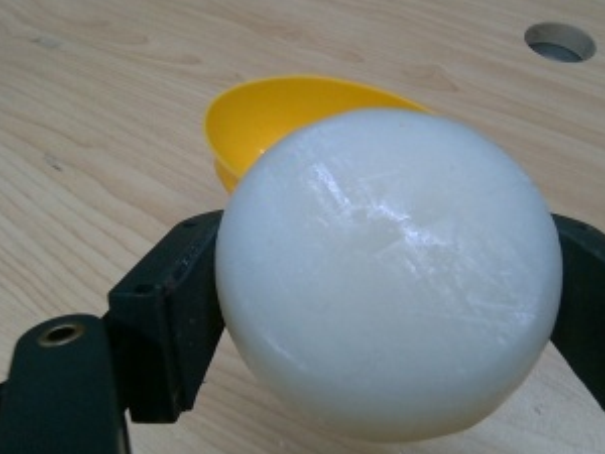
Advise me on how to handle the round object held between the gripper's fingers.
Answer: Keep a steady, even grip on both sides, since its smooth, rounded surface could slip.
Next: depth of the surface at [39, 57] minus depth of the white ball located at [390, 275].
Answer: Approx. 25.2 centimetres.
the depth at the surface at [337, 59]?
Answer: Approx. 30.1 centimetres.
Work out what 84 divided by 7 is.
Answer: 84 divided by 7 is 12.
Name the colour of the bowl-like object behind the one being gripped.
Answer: It is yellow.
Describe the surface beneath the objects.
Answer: It is a light-coloured surface with a wood grain and a round hole in it.
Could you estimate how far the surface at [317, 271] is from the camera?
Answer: Approx. 7.2 centimetres.
